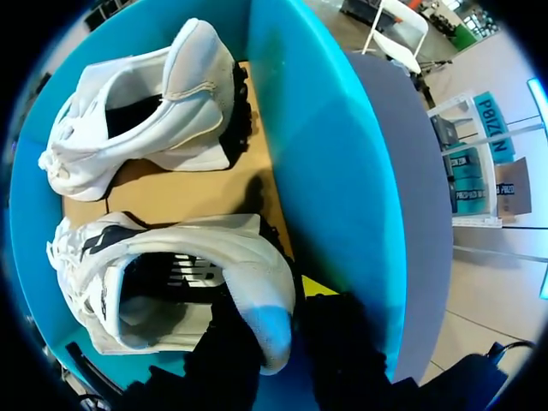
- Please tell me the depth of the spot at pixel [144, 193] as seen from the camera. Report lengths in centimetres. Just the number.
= 14.7
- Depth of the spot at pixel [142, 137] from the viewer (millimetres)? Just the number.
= 72
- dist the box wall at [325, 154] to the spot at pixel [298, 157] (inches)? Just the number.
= 1.3
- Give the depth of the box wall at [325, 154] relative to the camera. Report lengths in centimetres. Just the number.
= 6.7
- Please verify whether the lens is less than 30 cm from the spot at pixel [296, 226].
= yes
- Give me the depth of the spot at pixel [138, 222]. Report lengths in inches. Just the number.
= 5.7
